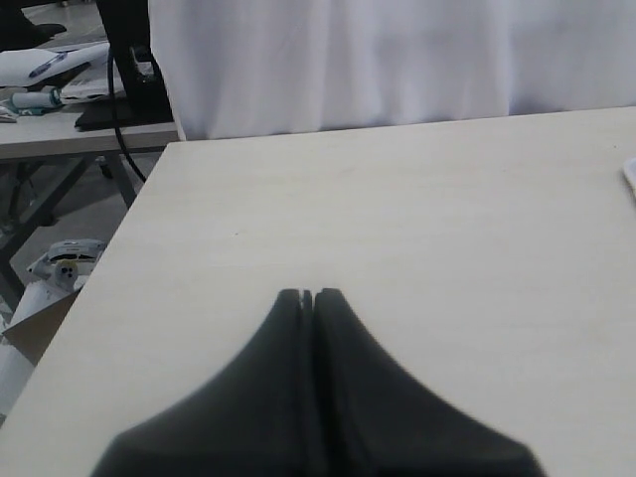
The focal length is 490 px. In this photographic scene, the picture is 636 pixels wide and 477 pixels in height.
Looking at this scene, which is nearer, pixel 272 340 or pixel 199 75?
pixel 272 340

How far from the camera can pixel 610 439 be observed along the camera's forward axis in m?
0.28

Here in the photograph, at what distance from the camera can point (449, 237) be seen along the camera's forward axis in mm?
458

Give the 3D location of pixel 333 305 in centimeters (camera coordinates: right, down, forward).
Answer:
(0.4, 1.9, 10.6)

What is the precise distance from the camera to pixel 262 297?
412mm

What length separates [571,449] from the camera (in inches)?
11.08

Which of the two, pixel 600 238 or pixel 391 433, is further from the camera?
pixel 600 238

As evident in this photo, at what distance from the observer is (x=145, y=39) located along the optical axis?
2.448 ft

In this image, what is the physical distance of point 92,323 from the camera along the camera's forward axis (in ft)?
1.33

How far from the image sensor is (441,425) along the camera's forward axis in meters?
0.06

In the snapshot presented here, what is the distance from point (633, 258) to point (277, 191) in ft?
1.14

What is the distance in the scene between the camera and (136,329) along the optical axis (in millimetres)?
395

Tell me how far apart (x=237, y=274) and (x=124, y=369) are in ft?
0.40

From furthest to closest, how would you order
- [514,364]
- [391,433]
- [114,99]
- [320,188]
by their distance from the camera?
[114,99] → [320,188] → [514,364] → [391,433]

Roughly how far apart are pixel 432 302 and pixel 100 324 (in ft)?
0.89

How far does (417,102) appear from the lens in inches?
26.42

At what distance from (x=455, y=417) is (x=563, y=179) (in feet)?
1.73

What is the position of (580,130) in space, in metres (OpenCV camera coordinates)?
(0.332, -0.108, 0.621)

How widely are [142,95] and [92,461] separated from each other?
61.9 centimetres

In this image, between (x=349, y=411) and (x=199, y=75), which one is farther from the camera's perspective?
(x=199, y=75)

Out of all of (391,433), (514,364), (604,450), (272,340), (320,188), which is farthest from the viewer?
(320,188)

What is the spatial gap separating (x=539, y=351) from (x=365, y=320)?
12.3cm

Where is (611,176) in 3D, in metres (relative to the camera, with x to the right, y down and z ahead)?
(0.312, -0.042, 0.523)
